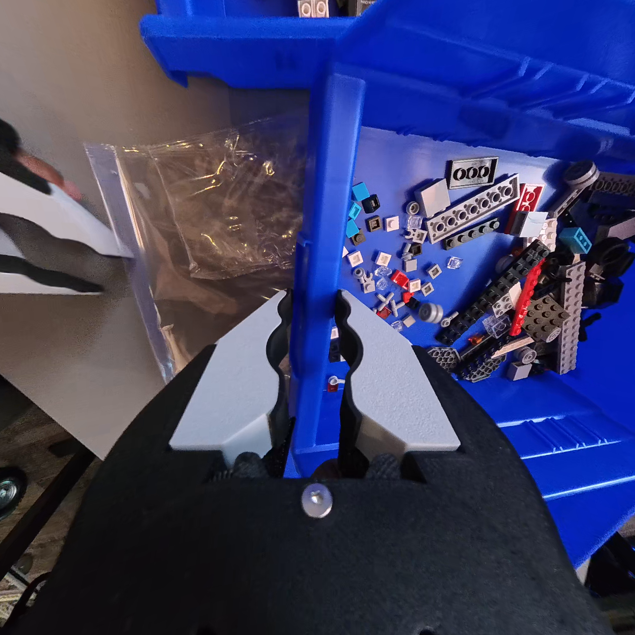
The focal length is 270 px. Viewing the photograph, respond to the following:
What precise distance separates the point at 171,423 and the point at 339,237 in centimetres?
9.4

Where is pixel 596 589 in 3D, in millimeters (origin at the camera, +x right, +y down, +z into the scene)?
(1517, 1476, 1447)

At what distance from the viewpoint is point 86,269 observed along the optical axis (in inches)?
8.33

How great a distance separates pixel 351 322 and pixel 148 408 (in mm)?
72

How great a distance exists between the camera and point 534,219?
19.5 centimetres

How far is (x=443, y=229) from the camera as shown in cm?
19.7

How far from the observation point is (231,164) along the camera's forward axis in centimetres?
18.5

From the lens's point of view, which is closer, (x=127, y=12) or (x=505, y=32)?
(x=505, y=32)

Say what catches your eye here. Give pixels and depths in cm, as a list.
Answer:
- blue bin (329, 206): 11.3 cm

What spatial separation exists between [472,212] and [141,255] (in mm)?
255

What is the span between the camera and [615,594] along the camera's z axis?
4.398ft

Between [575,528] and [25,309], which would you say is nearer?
[25,309]

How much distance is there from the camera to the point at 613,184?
0.193 m

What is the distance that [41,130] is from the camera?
0.171 meters

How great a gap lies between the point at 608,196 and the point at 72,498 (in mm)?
2325

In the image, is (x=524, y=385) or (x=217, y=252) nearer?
(x=217, y=252)

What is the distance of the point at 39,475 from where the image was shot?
1408 mm

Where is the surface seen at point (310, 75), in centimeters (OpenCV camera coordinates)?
(-0.3, -11.4, 12.5)
